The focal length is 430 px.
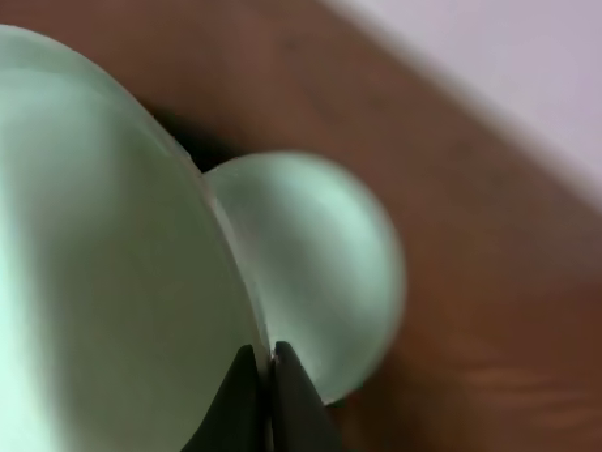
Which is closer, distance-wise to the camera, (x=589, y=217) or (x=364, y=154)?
(x=364, y=154)

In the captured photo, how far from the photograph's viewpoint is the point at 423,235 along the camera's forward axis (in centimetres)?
46.9

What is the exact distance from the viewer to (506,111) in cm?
57.0

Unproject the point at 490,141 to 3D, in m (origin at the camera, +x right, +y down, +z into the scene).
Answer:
(0.248, -0.112, 0.588)

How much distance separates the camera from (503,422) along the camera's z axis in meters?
0.46

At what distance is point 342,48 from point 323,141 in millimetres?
128

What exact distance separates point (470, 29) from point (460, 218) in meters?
0.21

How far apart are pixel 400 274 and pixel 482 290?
0.12m

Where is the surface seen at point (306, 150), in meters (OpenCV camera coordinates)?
(0.004, -0.072, 0.411)

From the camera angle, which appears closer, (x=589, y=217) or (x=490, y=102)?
(x=490, y=102)

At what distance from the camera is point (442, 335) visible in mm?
445

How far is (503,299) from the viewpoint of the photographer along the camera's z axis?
51.4 centimetres

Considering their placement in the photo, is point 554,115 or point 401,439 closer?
point 401,439

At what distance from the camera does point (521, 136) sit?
601mm

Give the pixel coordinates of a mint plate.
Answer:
[37,251]

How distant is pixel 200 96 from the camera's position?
0.36 meters

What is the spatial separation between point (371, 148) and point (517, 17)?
0.20m

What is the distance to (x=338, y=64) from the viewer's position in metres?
0.47
